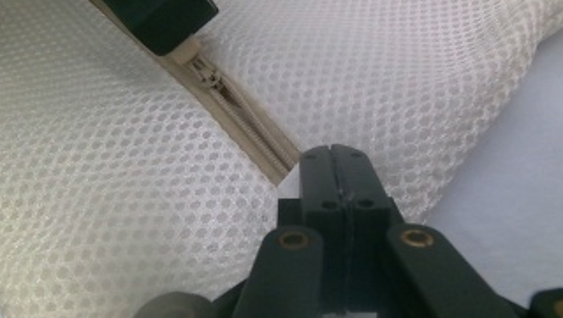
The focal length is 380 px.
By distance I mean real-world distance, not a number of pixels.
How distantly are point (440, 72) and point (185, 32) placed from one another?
0.073m

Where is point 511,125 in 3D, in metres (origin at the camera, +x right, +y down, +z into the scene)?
(0.083, -0.012, 0.134)

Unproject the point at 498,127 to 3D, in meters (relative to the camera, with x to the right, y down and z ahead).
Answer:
(0.078, -0.011, 0.134)

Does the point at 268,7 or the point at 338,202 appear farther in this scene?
the point at 268,7

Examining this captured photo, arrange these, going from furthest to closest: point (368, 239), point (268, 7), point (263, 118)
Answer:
point (268, 7)
point (263, 118)
point (368, 239)

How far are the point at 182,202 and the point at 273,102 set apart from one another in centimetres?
4.1

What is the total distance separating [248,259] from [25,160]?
78mm

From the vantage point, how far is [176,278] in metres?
0.082

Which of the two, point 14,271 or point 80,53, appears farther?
point 80,53

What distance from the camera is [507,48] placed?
0.109 metres

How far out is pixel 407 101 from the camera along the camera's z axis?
0.332ft

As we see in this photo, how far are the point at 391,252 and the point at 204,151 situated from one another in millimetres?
53

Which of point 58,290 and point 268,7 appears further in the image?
point 268,7

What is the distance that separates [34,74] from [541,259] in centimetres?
16.8

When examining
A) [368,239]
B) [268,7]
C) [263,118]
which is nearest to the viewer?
[368,239]

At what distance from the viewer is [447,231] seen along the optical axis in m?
0.119

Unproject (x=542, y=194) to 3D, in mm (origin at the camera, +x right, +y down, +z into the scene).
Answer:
(86, 12, 121)

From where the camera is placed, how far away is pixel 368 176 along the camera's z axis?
82mm

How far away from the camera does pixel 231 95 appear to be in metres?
0.117

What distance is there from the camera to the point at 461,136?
0.096 meters

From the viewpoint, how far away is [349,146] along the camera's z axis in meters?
0.096

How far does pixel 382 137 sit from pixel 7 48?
129 millimetres

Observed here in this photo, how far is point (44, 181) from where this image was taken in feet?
0.350
